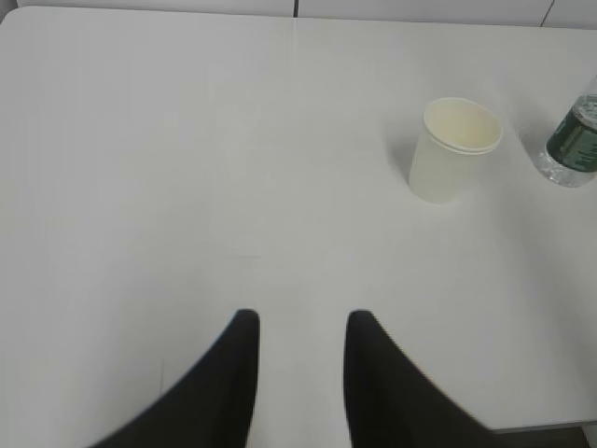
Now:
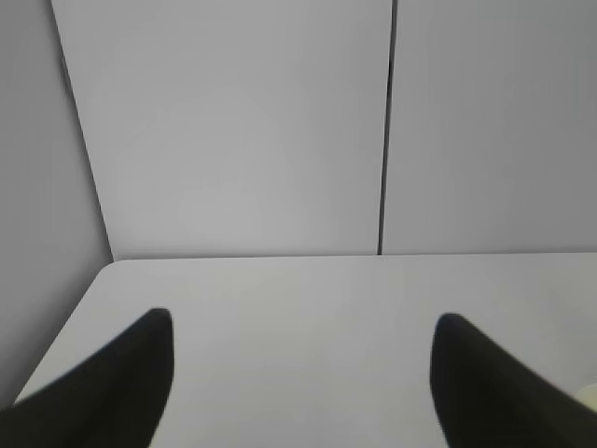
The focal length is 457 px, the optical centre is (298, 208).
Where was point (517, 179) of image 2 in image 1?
out of view
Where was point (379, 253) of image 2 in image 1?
[295, 15]
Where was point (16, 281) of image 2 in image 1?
out of view
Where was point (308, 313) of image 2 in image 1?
[222, 63]
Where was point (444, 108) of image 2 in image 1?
out of view
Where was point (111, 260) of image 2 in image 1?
[15, 6]
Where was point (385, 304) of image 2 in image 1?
[293, 60]
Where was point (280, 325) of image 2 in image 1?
[195, 72]
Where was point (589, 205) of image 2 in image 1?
out of view
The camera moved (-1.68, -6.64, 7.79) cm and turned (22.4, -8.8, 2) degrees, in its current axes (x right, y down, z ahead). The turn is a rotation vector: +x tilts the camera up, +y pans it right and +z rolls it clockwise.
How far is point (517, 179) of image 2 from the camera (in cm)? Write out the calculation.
Match in image 1: out of view, so can't triangulate
Depth ≈ 60.1 cm
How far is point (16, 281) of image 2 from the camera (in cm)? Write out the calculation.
Match in image 1: out of view, so can't triangulate
Depth ≈ 48.1 cm
